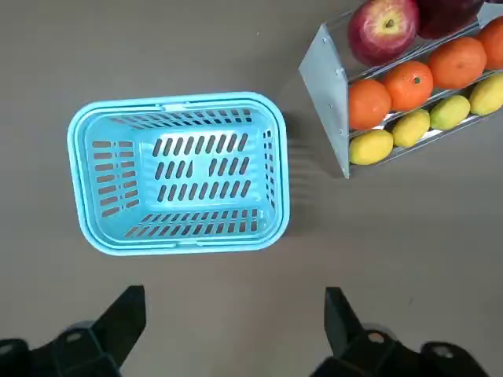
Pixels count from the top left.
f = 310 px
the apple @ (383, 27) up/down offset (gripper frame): Up 21 centimeters.
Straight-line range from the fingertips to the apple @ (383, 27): 34 centimeters.
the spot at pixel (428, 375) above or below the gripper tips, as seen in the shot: Below.
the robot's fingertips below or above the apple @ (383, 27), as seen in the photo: Below.
